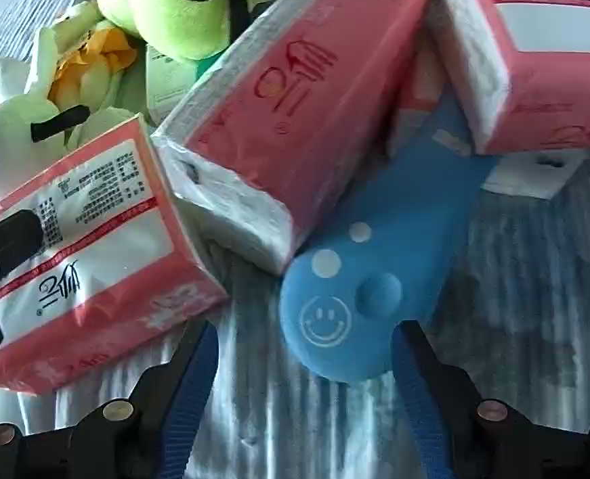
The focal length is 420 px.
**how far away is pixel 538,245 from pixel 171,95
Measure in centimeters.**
20.0 cm

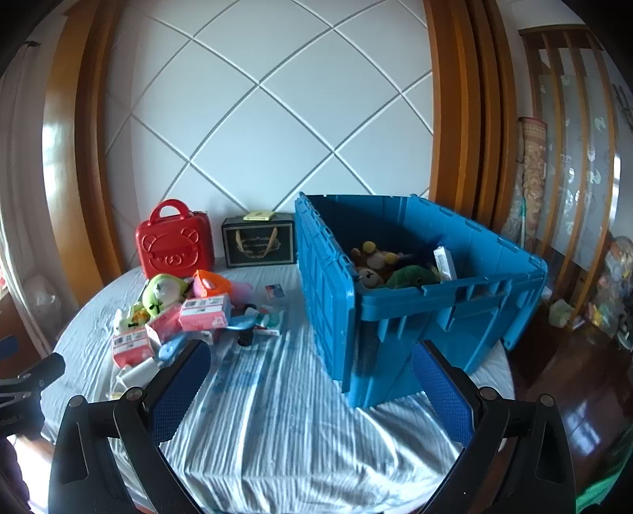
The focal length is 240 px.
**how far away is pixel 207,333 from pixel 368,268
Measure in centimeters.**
43.6 cm

